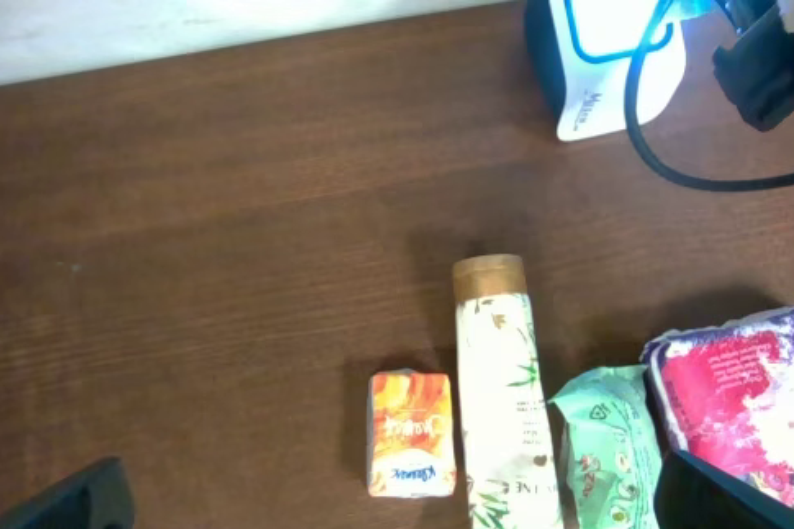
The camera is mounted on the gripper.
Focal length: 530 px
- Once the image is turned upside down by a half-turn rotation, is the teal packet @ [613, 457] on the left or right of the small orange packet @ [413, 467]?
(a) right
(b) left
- b
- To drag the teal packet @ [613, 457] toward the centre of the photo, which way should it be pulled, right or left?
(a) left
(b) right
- a
